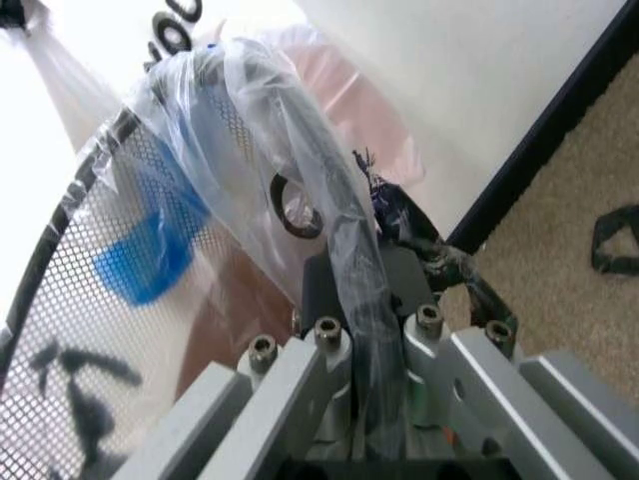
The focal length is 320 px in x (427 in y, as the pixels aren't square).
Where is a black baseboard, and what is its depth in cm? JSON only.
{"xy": [617, 42], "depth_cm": 38.1}
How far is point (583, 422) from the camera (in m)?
0.064
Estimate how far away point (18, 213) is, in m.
0.368
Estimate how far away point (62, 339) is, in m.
0.183
